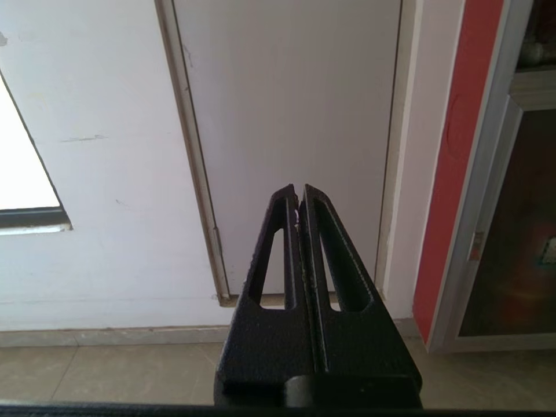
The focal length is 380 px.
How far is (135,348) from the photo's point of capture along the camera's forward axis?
140.9 centimetres

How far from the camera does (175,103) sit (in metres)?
0.929

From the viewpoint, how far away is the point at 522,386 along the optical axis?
1.192 metres

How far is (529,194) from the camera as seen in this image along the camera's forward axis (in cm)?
84.6

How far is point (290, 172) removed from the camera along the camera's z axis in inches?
42.17

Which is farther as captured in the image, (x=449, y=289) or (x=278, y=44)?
(x=449, y=289)

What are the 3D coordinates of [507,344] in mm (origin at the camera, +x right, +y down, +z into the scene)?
(668, 397, 1116)

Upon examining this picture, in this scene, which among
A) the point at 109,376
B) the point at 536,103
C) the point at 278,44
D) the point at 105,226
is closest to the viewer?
the point at 536,103

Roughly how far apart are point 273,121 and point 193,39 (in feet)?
0.893

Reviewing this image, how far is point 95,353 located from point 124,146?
878 millimetres

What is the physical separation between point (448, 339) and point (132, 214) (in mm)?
1000

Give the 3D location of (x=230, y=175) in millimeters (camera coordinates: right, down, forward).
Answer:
(-138, -94, 1078)

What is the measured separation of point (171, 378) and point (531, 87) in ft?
4.308

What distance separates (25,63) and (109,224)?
48.0cm

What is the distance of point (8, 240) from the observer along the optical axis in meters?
1.196

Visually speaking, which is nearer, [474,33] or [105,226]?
[474,33]

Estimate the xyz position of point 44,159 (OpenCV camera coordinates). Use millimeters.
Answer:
(-647, -136, 1022)

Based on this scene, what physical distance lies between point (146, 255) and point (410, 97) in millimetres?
901

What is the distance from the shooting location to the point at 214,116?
3.219ft

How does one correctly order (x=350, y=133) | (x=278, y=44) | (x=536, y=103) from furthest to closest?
1. (x=350, y=133)
2. (x=278, y=44)
3. (x=536, y=103)

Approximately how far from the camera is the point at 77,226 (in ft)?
3.762

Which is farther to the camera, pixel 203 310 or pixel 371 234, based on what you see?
pixel 203 310

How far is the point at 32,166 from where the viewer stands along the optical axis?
112.7 cm
